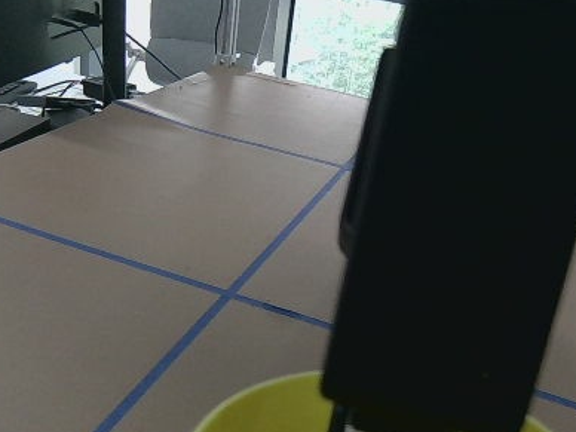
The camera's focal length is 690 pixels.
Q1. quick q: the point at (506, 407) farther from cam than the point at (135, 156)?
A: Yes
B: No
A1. B

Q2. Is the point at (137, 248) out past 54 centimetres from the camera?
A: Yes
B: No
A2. A

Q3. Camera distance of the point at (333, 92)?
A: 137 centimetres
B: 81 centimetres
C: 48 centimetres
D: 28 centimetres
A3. A

